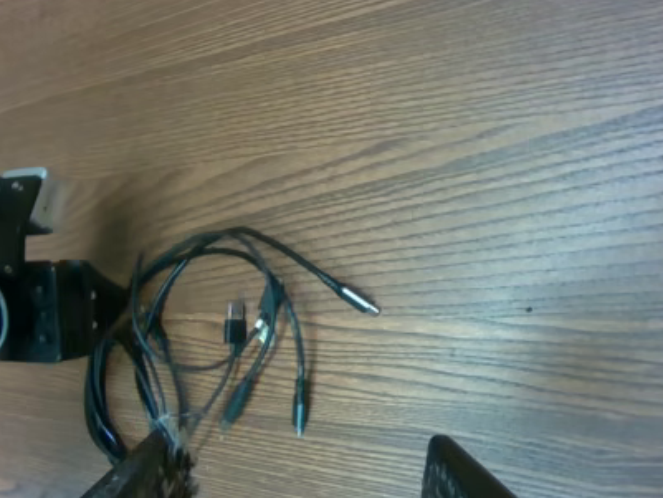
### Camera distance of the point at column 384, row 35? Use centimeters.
37.5

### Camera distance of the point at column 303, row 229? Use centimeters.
38.9

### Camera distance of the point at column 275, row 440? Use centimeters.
38.5

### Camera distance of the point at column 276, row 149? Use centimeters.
40.3

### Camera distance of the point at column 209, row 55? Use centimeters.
43.8

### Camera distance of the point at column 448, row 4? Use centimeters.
35.8

